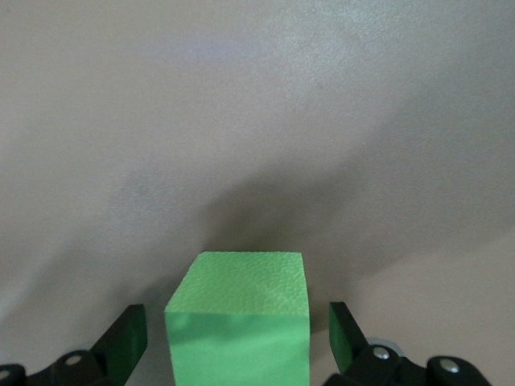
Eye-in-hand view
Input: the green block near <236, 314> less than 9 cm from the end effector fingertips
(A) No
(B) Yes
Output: B
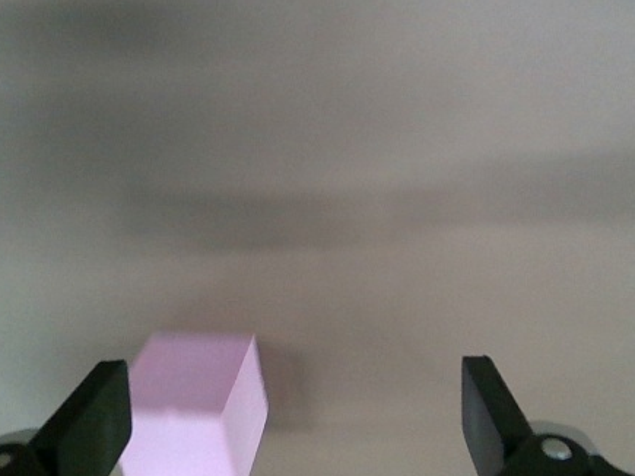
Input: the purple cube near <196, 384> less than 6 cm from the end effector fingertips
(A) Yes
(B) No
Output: B
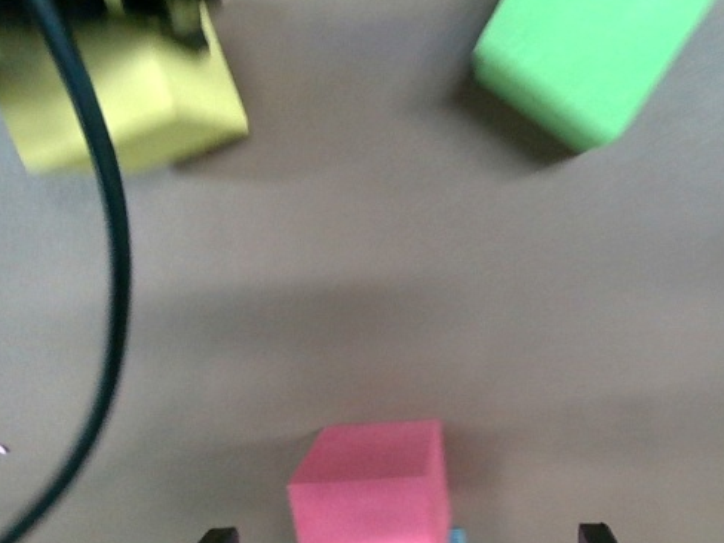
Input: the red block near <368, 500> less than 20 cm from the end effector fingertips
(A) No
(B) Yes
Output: B
